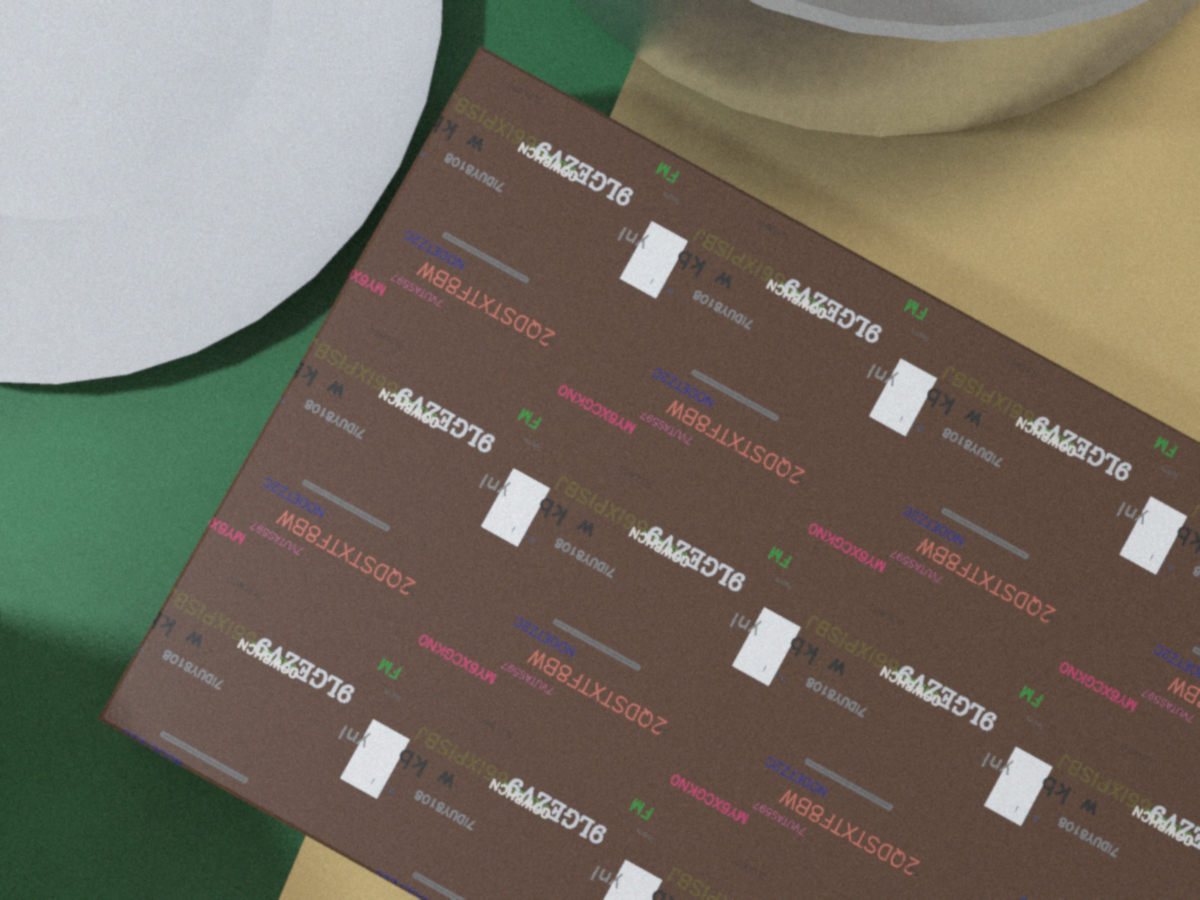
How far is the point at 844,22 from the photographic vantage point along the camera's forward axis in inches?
27.04

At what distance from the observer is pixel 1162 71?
80.5 cm

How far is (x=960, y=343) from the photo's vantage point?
73.6cm

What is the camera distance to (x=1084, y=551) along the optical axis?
0.733 meters

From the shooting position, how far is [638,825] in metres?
0.725

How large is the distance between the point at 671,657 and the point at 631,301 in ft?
0.243

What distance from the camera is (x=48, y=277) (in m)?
0.784

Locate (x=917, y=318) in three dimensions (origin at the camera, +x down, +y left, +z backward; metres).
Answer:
(-0.027, -0.066, -0.736)

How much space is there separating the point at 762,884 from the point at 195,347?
0.565 ft

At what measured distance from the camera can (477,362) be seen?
733 millimetres

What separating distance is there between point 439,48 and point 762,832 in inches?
7.78

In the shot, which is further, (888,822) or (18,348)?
(18,348)

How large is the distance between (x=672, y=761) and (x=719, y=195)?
0.117 meters

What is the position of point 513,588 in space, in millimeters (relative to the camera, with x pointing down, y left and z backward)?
(28, 18, -729)

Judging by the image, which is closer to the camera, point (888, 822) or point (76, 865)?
point (888, 822)

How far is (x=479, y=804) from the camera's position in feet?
2.377

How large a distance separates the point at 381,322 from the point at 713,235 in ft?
0.233

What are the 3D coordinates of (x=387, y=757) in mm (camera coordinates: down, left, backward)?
(63, 43, -725)

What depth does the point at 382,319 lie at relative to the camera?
2.407 feet

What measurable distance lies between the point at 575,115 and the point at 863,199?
0.090 m

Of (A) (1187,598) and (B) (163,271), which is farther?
(B) (163,271)
